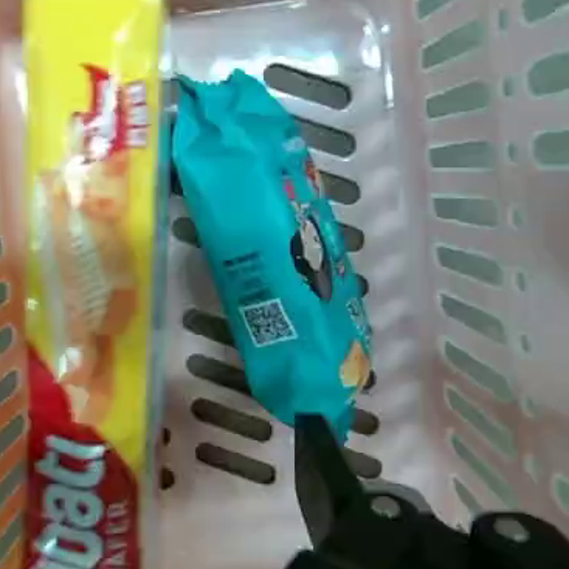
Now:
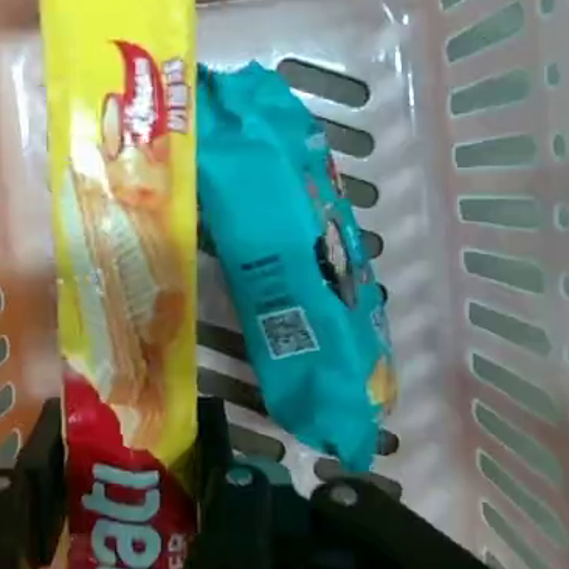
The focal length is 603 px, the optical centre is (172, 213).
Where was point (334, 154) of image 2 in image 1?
[315, 154]
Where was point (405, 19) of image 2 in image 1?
[385, 27]
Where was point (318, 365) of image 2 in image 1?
[296, 351]
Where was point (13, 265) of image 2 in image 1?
[15, 259]
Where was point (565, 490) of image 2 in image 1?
[518, 464]
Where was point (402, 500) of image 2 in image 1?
[381, 474]
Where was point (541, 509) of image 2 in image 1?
[500, 482]
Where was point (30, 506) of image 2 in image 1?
on the gripper
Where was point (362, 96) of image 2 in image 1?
[343, 99]
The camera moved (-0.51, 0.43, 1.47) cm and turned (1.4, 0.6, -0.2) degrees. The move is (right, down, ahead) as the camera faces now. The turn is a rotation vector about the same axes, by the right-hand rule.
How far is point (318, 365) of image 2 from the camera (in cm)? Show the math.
In image 1: (296, 351)
Lens distortion: small
Corrected for the turn = (296, 351) rotated by (-1.4, -0.6, 0.2) degrees = (290, 367)
Shift in x = 290 - 318 = -28 px
Pixels from centre = 290 - 172 = 118 px
Depth = (focal length * move right - pixels from centre * move ahead) / shift = (603 * (-0.51) - 118 * 1.47) / (-28) = (-307.53 - 173.46) / (-28) = -480.99 / (-28) = 17.2 cm
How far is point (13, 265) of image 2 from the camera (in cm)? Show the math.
In image 1: (15, 259)
Lens distortion: small
Corrected for the turn = (15, 259) rotated by (-1.4, -0.6, 0.2) degrees = (8, 273)
Shift in y = 273 - 265 = 8 px, too small to triangulate
Depth ~ 21.7 cm
